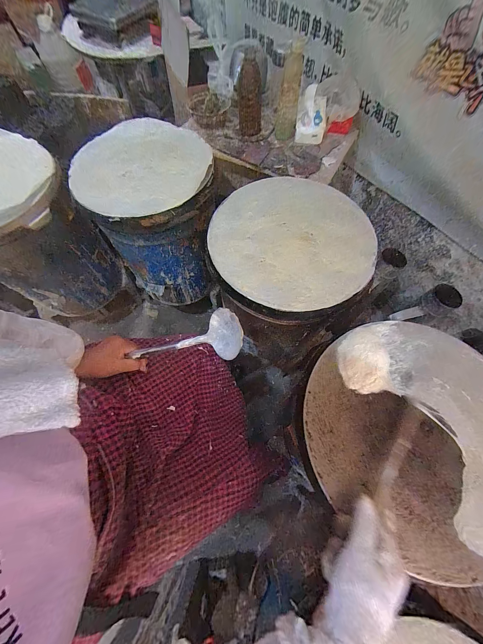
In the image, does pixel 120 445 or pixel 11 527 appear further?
pixel 120 445

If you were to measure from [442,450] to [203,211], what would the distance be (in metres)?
0.703

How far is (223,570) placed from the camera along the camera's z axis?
0.773 meters

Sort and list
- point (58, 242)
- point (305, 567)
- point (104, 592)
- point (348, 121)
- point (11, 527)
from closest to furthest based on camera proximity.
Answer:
point (11, 527) → point (104, 592) → point (305, 567) → point (58, 242) → point (348, 121)

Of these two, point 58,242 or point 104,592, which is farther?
point 58,242

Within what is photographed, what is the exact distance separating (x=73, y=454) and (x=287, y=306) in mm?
394

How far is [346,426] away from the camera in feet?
1.303

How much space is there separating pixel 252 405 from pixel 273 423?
0.382 ft

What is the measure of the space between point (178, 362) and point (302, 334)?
31.6 centimetres

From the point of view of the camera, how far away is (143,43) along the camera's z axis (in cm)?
112.0

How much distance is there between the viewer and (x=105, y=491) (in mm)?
338

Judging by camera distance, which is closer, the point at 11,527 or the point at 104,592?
the point at 11,527

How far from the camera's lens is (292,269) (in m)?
0.509

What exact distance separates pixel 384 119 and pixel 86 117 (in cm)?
119.5

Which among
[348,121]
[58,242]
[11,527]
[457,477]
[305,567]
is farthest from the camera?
[348,121]

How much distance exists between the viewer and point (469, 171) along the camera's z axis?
25.79 inches

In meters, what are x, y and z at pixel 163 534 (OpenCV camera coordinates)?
(-0.130, 0.351, 0.398)

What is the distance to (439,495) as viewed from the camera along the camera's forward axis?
1.170 feet

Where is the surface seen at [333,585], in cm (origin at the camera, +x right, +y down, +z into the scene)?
(10.4, 29.8, 27.2)

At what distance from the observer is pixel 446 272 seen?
2.780 ft

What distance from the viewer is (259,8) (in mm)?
940

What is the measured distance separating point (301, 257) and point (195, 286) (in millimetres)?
512

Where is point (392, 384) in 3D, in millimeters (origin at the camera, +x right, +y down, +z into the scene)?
(262, 108, 416)
